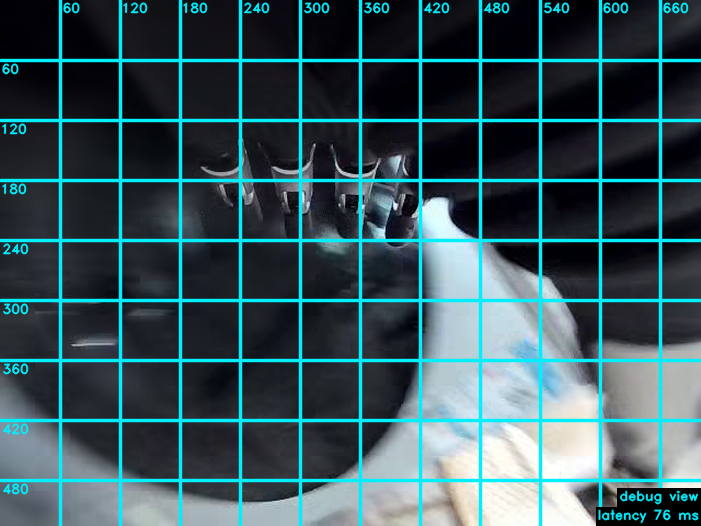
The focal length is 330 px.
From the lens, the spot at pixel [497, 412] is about 25.4 cm away.
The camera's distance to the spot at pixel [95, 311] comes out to 18.0 cm.
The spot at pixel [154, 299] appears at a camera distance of 19.0 cm.
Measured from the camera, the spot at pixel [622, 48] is 4.2 cm away.
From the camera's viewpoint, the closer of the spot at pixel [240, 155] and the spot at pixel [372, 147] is the spot at pixel [372, 147].
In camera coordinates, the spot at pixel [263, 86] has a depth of 6.5 cm.
